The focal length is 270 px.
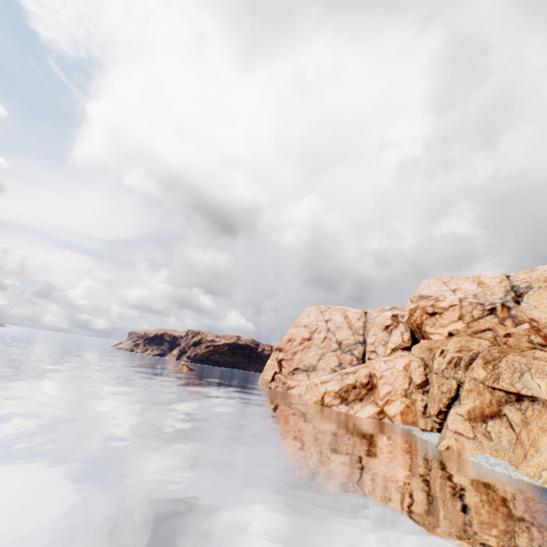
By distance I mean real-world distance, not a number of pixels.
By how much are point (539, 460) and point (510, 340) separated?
73.8 feet

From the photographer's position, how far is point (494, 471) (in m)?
27.2

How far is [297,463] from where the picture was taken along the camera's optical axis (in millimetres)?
21438

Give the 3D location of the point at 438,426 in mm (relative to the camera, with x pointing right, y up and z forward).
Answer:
(22978, -21197, 38000)

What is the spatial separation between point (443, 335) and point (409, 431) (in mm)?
22287

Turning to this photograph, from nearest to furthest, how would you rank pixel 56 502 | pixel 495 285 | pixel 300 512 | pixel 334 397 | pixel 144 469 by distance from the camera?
pixel 56 502 → pixel 300 512 → pixel 144 469 → pixel 334 397 → pixel 495 285

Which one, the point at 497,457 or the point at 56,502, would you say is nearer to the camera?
the point at 56,502

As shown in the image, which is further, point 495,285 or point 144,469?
point 495,285

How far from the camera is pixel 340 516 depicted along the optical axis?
48.2 feet

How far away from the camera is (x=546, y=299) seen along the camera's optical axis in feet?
128

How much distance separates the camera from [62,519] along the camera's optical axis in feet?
37.2

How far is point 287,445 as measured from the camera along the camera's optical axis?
2556 cm

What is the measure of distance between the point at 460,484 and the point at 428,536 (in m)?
11.4

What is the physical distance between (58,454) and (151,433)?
7.39 m

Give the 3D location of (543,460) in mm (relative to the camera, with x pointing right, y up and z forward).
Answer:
(26266, -18191, 26641)

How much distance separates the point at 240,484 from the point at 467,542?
482 inches

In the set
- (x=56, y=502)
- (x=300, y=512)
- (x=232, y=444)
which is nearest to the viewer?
(x=56, y=502)

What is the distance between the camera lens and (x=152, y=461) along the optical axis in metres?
18.0

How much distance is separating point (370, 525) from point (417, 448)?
22321 mm

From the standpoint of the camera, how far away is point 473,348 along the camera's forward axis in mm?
41500

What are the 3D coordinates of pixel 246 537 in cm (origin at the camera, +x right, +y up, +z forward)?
(-118, -1151, 1194)

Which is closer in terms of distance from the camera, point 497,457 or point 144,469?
point 144,469

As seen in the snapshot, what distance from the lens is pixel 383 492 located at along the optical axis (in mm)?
18391
